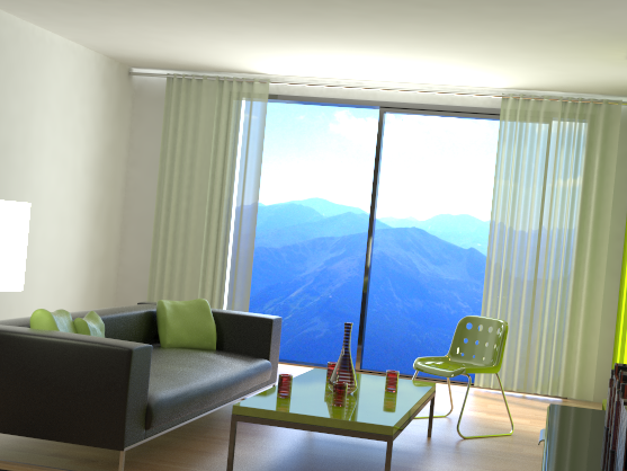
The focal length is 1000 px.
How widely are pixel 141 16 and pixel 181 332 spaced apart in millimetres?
2252

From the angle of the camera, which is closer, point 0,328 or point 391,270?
point 0,328

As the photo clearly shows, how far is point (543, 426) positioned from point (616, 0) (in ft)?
10.3

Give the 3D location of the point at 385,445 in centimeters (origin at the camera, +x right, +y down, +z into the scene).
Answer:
(43, 126, 596)

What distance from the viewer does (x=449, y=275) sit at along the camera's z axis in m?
15.1

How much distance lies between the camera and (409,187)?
1520 cm

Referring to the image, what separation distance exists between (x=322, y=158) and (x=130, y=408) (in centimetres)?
1086

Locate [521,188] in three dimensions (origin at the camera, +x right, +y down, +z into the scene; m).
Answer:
(1.81, -0.41, 8.63)

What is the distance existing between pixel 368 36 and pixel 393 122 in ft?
27.2

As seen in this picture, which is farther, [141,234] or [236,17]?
[141,234]

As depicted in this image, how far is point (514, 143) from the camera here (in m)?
8.66

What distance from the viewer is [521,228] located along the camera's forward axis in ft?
28.2

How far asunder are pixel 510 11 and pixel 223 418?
3.07 metres

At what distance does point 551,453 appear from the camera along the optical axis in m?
3.23

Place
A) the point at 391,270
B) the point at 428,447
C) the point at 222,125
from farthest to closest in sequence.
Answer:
1. the point at 391,270
2. the point at 222,125
3. the point at 428,447

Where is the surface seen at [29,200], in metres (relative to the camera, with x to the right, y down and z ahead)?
(-2.25, -0.28, 7.99)

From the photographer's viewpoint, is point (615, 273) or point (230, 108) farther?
point (230, 108)

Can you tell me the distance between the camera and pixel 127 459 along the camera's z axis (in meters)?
5.07

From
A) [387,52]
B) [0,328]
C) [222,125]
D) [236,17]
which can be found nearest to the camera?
[0,328]

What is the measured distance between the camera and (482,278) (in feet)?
49.1

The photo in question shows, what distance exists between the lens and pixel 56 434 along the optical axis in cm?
469

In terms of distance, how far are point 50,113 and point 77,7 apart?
140cm

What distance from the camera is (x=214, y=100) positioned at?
9310 millimetres
